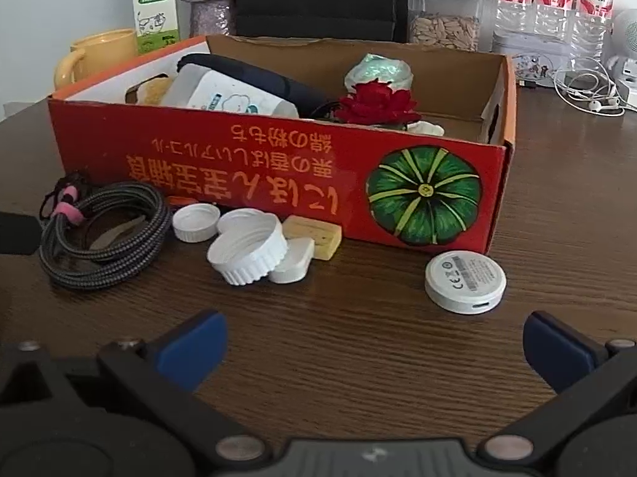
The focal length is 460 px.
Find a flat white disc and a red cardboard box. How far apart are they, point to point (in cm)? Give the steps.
Flat white disc: pixel (465, 280), depth: about 22.0 cm
Red cardboard box: pixel (277, 167), depth: about 24.8 cm
Gap across the image: about 11.4 cm
Depth gap = 24.8 - 22.0 = 2.8 cm
Total distance = sqrt(gap across the image^2 + depth gap^2) = sqrt(11.4^2 + 2.8^2) = 11.7 cm
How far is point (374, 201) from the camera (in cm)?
24.3
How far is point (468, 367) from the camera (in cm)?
18.6
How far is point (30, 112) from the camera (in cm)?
47.7
